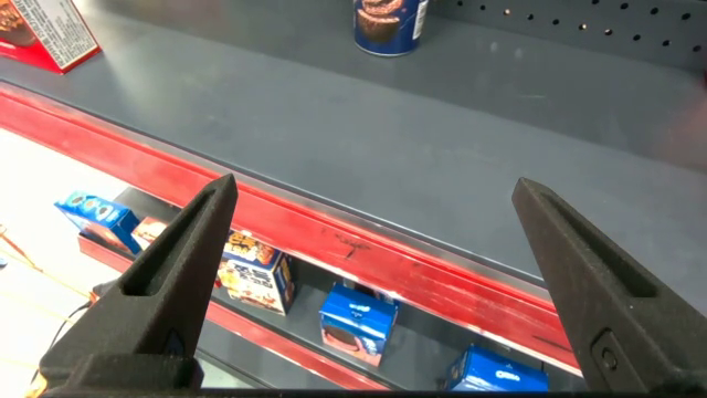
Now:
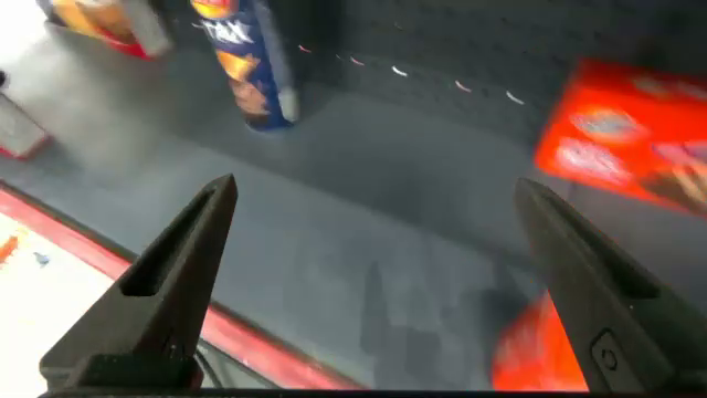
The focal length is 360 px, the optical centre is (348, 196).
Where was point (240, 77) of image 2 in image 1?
out of view
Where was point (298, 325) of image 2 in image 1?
[487, 231]
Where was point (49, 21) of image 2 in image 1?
out of view
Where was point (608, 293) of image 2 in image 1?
on the gripper
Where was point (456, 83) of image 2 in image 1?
out of view
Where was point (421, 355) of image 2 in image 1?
[633, 253]
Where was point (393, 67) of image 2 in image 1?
out of view
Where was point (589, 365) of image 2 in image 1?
on the gripper
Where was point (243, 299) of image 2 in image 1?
[412, 207]
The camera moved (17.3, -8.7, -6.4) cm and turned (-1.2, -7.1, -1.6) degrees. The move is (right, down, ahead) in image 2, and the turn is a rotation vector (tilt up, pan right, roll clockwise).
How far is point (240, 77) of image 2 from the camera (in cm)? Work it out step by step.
Same point in image 1: out of view, so can't triangulate
Estimated depth ≈ 35.8 cm
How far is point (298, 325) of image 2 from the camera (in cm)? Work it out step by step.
Same point in image 1: (487, 231)
Lens distortion: small
Corrected for the turn = (487, 231) rotated by (1.2, 7.1, 1.6) degrees = (540, 230)
Disparity in x = 540 - 298 = 242 px
Pixels from centre = 540 - 348 = 192 px
Depth = (focal length * move right - pixels from centre * move ahead) / disparity = (360 * 17.3 - 192 * (-6.4)) / 242 = (6228 - (-1228.8)) / 242 = 7456.8 / 242 = 30.8 cm
